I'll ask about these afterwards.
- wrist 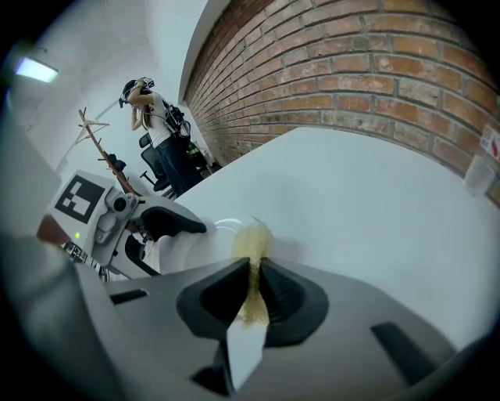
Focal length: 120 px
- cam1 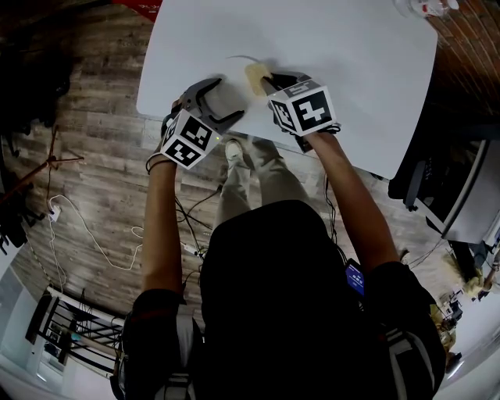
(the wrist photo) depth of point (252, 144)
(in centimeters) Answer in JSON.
{"answer_cm": 85.5}
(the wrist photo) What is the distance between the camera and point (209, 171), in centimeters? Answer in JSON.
{"answer_cm": 216.6}
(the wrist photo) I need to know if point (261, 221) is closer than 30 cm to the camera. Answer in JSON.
{"answer": true}
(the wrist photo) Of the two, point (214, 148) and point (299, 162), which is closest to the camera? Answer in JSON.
{"answer": "point (299, 162)"}
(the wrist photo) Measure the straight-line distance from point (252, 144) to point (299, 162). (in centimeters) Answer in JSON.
{"answer_cm": 70.5}
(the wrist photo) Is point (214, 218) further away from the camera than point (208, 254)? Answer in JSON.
{"answer": true}
